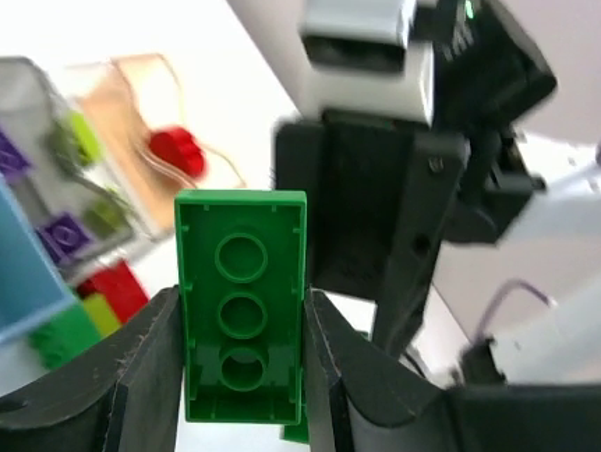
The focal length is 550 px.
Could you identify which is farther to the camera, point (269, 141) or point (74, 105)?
point (269, 141)

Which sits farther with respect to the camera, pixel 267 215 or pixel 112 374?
pixel 267 215

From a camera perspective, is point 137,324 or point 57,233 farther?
point 57,233

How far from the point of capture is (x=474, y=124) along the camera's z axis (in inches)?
12.49

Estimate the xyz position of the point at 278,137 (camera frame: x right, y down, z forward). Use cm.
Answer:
(-1.0, -3.9, 24.1)

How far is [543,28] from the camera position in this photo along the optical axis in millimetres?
772

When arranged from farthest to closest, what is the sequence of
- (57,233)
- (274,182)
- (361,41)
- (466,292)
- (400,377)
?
1. (466,292)
2. (57,233)
3. (274,182)
4. (361,41)
5. (400,377)

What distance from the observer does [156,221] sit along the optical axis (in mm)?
522

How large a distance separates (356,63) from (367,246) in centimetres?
9.0

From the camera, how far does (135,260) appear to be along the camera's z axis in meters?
0.479

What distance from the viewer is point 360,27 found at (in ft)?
0.675

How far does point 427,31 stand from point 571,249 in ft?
2.502

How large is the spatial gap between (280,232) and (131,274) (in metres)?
0.327

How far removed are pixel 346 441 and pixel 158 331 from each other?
54 millimetres

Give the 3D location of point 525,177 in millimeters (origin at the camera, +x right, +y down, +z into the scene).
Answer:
(144, -31, 361)

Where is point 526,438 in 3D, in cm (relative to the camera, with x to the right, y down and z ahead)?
(1.3, 1.3, 3.3)

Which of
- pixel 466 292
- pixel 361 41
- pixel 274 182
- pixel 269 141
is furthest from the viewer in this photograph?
pixel 466 292

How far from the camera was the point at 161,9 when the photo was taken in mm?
709

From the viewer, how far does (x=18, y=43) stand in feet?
1.591

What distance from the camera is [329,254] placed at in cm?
28.3

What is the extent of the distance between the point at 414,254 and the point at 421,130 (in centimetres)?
5.4

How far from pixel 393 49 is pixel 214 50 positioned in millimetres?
603

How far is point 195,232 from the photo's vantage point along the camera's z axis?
0.129 metres
